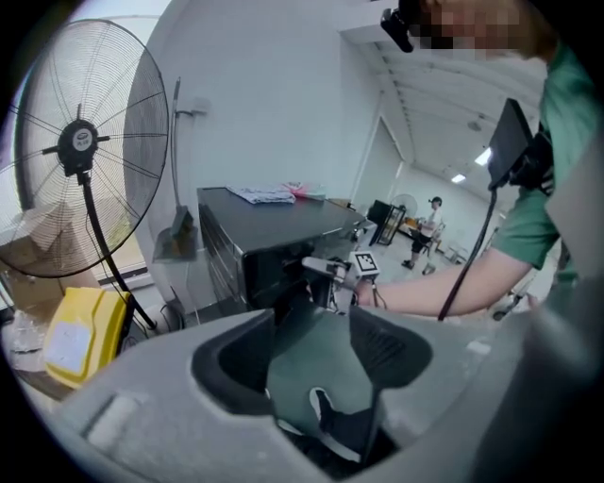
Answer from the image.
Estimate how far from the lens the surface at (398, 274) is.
265.2 cm

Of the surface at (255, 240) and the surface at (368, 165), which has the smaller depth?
the surface at (255, 240)

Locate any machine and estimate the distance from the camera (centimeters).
(254, 236), 30.6 cm

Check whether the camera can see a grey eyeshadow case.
no

